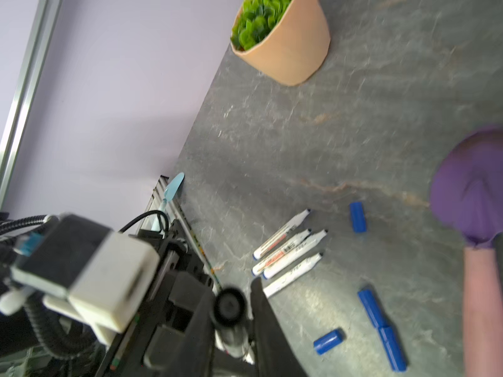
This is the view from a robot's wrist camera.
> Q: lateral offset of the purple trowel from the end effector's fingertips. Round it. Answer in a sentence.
The arm's lateral step to align the jaws with the purple trowel is 21 cm to the right.
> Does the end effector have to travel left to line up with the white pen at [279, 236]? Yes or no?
no
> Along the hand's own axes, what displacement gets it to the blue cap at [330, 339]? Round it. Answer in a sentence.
Reaching the blue cap at [330, 339] means the fingers travel 11 cm to the right, 18 cm down and 8 cm forward.
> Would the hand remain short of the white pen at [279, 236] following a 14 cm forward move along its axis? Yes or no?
yes
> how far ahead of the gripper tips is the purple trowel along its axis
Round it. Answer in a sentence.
Only counting the approach direction, the purple trowel is forward of the fingertip plane by 9 cm.
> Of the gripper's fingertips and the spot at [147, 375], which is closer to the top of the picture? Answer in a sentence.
The gripper's fingertips are nearer the top of the picture than the spot at [147, 375].
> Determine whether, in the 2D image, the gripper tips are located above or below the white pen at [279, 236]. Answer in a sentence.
The gripper tips appear below the white pen at [279, 236] in the 2D image.
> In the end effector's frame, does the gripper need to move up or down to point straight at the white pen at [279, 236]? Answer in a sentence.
In the gripper's frame, the vertical direction toward the white pen at [279, 236] is down.
